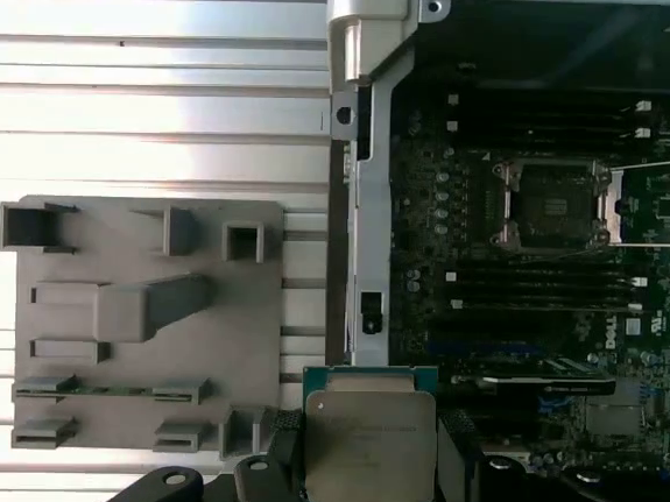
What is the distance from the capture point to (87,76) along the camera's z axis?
0.38 metres

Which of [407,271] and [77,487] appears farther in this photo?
[77,487]

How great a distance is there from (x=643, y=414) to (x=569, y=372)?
0.12m

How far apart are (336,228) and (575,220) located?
0.628 ft

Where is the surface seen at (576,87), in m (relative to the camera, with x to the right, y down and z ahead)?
(0.191, -0.129, 0.359)

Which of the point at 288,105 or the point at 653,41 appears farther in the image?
the point at 288,105

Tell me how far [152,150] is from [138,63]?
74 mm

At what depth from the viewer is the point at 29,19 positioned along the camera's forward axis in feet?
1.25

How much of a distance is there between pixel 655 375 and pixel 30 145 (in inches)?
21.67

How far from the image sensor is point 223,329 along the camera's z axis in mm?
380

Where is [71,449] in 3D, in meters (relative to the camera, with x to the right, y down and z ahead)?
(-0.222, 0.167, 0.388)

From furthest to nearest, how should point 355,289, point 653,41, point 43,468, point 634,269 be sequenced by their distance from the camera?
1. point 43,468
2. point 634,269
3. point 653,41
4. point 355,289

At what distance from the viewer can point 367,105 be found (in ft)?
0.76

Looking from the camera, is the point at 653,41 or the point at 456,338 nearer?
the point at 653,41

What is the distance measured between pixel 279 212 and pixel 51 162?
0.20 meters

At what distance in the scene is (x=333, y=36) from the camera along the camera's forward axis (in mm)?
233

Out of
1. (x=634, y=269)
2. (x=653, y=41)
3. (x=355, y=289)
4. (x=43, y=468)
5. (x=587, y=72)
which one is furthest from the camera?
(x=43, y=468)

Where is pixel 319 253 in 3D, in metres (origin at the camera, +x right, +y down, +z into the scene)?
(-0.012, 0.002, 0.385)

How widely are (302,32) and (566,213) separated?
26.2cm

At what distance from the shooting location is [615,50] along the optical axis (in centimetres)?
29.2

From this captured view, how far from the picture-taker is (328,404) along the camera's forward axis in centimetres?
14.5

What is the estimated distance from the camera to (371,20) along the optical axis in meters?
0.22

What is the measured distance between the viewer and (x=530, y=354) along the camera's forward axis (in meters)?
0.35
